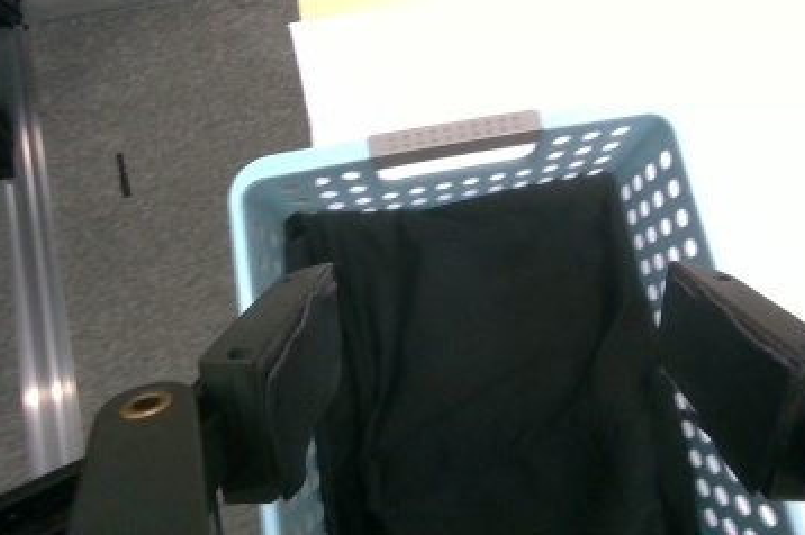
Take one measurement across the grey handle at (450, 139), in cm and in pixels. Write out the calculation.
True size ≈ 7.9 cm
Opposite edges: (369, 153), (540, 124)
Size in the image = √((540 − 369)² + (153 − 124)²) = 173 px
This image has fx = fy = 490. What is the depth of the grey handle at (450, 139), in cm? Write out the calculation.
Depth = focal length × true size ÷ size in the image = 490 × 7.9 ÷ 173 = 22.4 cm
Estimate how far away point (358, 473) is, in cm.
24.7
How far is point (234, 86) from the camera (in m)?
1.021
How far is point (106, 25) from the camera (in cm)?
103.6
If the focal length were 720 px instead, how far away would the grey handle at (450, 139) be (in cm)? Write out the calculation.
Depth = focal length × true size ÷ size in the image = 720 × 7.9 ÷ 173 = 32.9 cm
